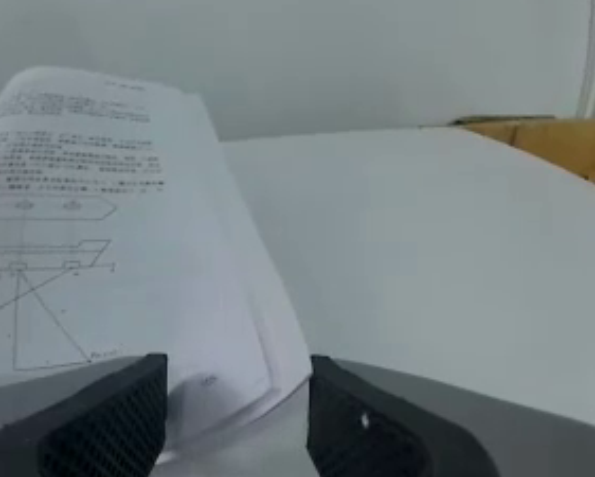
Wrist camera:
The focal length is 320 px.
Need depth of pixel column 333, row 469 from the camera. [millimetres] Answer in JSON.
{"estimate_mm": 99}
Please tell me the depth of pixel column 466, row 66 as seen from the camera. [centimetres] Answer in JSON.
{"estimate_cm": 71.6}
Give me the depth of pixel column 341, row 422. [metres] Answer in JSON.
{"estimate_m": 0.096}
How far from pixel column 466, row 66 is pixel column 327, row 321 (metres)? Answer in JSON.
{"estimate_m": 0.829}
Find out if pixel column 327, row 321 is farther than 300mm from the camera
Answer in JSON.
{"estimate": false}
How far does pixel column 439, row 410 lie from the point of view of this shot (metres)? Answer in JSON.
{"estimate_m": 0.083}
